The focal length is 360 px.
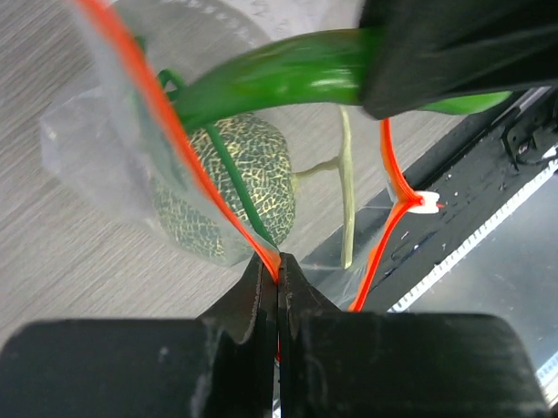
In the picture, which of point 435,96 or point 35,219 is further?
point 35,219

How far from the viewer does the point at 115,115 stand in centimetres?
31.4

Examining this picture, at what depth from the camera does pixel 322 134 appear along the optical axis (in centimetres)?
38.2

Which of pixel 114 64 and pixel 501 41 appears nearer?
pixel 501 41

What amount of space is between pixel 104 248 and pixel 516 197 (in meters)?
0.528

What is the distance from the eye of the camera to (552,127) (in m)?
0.468

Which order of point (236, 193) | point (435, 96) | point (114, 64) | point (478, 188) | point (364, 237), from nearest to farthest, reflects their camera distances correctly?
1. point (435, 96)
2. point (236, 193)
3. point (114, 64)
4. point (364, 237)
5. point (478, 188)

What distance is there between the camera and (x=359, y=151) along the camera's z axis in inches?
15.81

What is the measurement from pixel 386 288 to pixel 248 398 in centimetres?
43.6

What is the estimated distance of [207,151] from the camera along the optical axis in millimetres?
231

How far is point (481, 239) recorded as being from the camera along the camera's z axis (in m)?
0.499

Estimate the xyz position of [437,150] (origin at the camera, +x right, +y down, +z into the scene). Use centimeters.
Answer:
(19.6, -7.2, 44.1)

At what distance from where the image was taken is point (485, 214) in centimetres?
48.6

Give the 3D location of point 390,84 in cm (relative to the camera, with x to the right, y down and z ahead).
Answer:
(3.7, -4.1, 11.8)

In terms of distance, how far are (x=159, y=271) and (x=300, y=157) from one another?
0.617ft

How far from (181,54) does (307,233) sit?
0.730 feet

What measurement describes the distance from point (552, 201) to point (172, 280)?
0.550 meters

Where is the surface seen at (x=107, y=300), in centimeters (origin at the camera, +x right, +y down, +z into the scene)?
(-17.2, 9.2, 35.6)

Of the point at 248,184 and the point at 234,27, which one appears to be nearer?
the point at 248,184

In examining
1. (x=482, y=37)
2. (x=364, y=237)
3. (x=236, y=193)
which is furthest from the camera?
(x=364, y=237)

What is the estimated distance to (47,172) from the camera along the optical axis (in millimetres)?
311

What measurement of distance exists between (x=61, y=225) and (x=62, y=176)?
0.149ft

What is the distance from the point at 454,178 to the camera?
454mm
